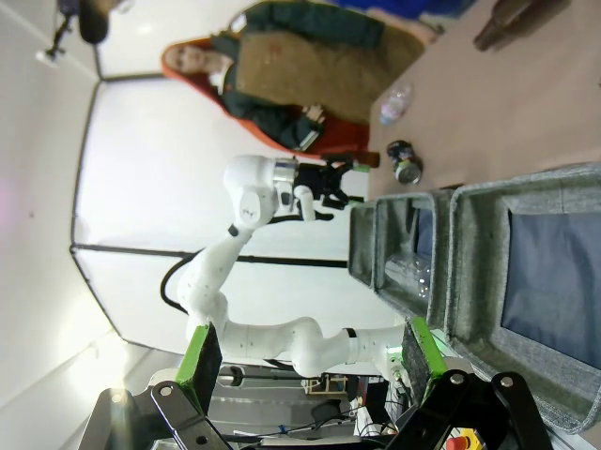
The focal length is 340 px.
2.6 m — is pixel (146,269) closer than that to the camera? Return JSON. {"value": true}
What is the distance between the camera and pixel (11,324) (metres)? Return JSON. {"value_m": 1.29}
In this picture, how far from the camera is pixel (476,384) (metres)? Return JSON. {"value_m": 0.10}
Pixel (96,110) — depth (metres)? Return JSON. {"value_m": 1.48}
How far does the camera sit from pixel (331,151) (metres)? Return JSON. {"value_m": 1.45}
